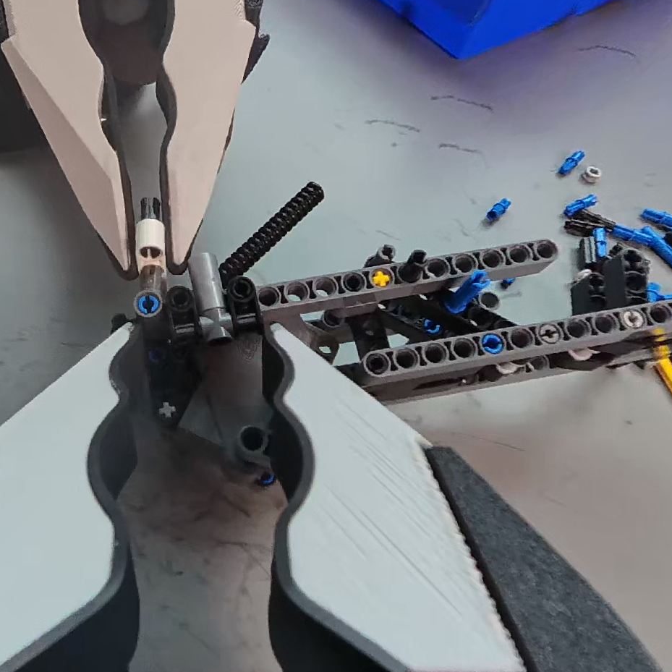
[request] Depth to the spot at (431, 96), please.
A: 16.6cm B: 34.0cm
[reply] B
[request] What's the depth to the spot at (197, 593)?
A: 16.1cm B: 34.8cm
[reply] A
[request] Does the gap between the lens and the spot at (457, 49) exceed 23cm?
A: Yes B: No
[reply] A
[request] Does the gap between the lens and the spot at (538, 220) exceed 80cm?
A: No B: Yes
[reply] A
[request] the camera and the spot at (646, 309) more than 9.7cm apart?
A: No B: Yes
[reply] B
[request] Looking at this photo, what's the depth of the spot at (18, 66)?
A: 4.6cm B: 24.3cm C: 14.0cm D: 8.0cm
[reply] C
